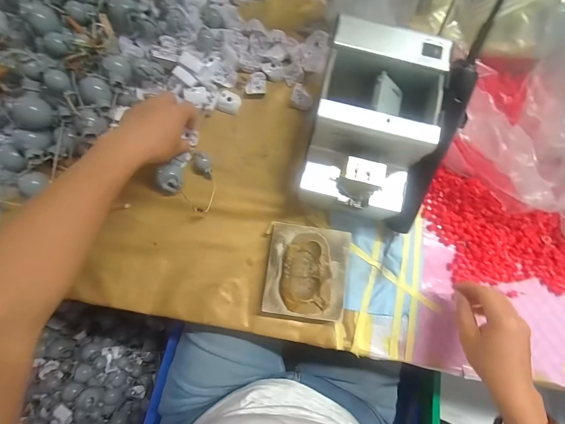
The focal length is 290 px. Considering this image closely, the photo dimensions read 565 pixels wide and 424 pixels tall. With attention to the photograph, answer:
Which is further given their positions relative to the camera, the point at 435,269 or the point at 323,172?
the point at 435,269

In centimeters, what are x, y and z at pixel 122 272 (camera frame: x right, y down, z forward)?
(-21.4, 8.2, 39.2)

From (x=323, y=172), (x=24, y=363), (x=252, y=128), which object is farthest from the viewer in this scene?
(x=252, y=128)

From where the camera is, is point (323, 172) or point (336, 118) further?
point (323, 172)

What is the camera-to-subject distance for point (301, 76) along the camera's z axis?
43.6cm

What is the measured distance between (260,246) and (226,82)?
0.26m

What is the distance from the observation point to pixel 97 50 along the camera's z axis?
38.8 cm

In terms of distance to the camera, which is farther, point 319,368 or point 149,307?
point 319,368

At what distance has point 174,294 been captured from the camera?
385 mm

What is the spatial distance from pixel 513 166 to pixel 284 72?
33.9 centimetres

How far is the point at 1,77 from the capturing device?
15.11 inches

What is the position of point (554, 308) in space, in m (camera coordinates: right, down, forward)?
(0.391, 0.139, 0.394)

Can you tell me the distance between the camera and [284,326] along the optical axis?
0.38 meters

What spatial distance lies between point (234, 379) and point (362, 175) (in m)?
0.35

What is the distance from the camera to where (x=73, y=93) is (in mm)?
381

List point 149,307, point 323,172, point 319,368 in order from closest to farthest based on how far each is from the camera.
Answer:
point 323,172
point 149,307
point 319,368

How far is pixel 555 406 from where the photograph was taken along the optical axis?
0.64m

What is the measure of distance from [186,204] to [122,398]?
1.742ft

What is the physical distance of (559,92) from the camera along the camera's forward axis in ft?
1.29

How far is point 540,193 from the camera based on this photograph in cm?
34.0

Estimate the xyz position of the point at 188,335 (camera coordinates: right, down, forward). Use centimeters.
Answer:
(-14.3, 19.0, 44.2)

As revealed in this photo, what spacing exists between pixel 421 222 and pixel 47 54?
54.9 centimetres

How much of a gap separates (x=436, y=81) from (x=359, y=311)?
0.29 m
